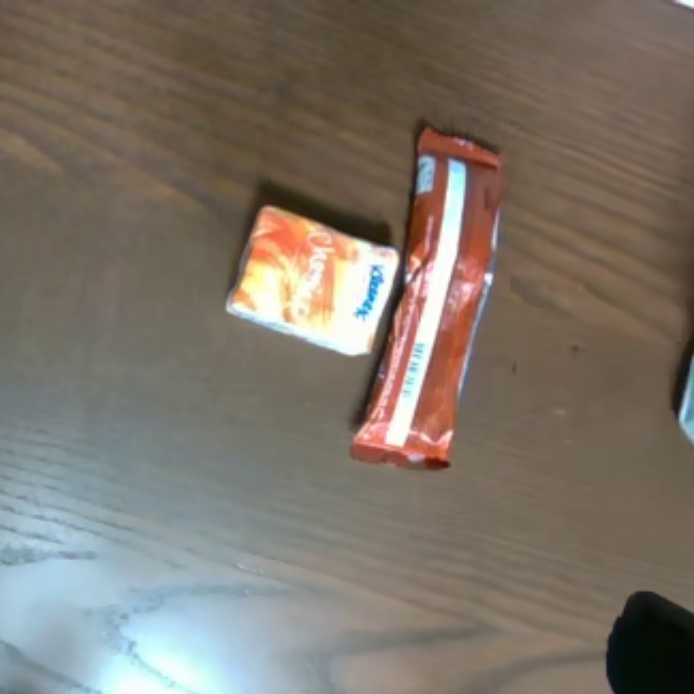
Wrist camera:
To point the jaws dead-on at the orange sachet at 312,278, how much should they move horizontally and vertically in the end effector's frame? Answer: To line the gripper up with the orange sachet at 312,278 in its own frame, it should move 17 millimetres to the right and 28 millimetres down.
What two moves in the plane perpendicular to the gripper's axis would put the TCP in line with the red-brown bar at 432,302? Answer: The in-plane displacement from the gripper axis to the red-brown bar at 432,302 amounts to 78 millimetres to the right and 43 millimetres down.
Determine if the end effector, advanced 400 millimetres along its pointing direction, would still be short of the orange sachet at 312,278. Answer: No.
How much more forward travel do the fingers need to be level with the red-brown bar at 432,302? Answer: Estimated 259 millimetres.
